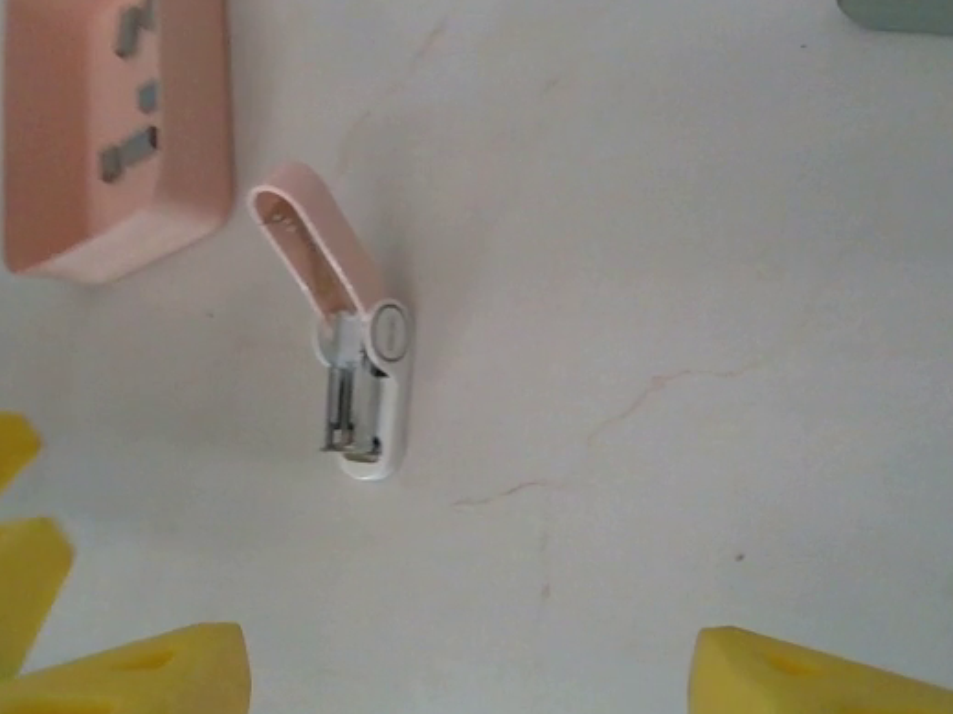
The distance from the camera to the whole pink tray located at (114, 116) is 15.4 inches.
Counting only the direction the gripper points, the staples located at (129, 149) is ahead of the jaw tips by 12.7 inches.
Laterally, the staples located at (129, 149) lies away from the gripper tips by 7.0 inches left.
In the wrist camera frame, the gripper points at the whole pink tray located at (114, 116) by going up.
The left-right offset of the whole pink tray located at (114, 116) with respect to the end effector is 7.6 inches left.
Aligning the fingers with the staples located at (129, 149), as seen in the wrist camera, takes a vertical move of 0.8 inches up.
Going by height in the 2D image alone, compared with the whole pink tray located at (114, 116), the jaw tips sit lower.
